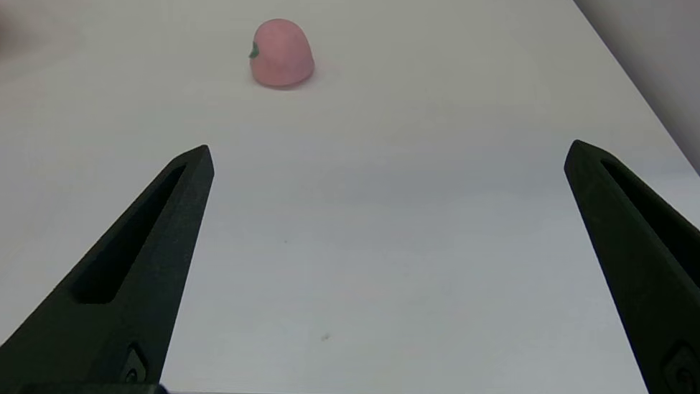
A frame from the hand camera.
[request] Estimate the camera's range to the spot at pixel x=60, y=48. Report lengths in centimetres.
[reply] 50.2 cm.
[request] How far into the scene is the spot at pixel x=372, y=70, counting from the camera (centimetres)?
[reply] 46.9 cm.
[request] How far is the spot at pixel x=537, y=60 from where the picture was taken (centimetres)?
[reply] 48.7 cm.
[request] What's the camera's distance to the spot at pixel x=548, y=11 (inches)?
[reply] 22.3 in.
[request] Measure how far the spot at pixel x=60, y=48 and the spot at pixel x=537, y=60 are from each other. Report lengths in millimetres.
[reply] 522 mm.
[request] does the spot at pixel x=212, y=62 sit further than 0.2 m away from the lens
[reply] Yes.
